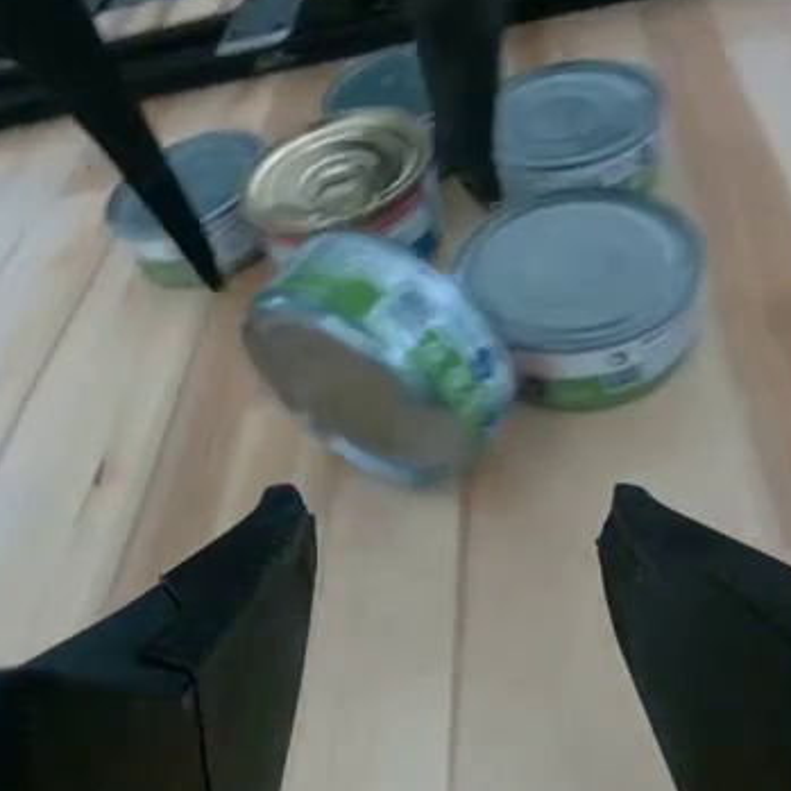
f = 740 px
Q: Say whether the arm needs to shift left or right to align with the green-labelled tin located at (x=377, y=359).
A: left
